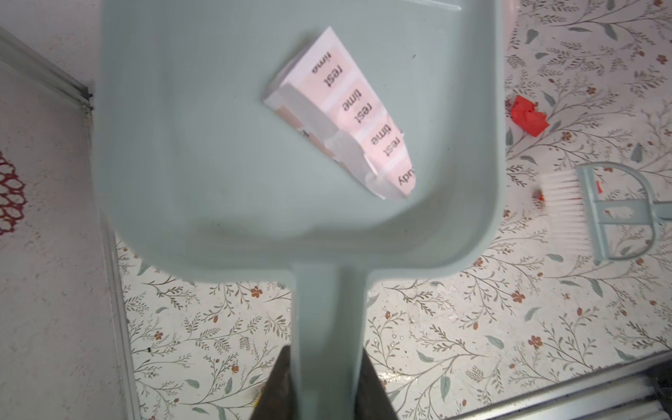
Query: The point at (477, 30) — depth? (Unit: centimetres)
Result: 9.8 centimetres
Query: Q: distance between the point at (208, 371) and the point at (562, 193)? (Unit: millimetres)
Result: 555 millimetres
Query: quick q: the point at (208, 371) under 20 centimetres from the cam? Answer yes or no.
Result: No
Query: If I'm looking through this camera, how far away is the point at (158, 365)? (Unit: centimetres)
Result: 41.2 centimetres
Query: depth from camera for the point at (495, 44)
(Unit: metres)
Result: 0.093 metres
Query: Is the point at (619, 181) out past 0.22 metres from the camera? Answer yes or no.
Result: Yes
